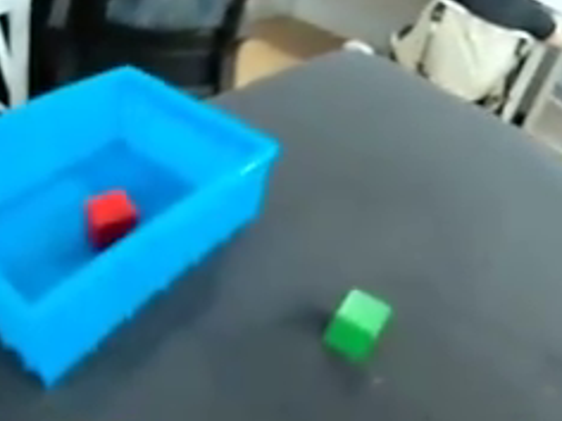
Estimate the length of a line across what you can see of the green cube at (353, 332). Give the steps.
Real span ≈ 4.3 cm
Edge pixels: (343, 353), (372, 296)
Span in the image = sqrt((372 - 343)^2 + (353 - 296)^2) = 64 px
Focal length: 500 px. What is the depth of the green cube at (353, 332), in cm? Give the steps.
Depth = focal length * real span / span in the image = 500 * 4.3 / 64 = 33.6 cm
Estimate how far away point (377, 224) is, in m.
0.459
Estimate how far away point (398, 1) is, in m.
2.821
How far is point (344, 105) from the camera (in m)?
0.629
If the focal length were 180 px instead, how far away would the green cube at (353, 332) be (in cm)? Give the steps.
Depth = focal length * real span / span in the image = 180 * 4.3 / 64 = 12.1 cm
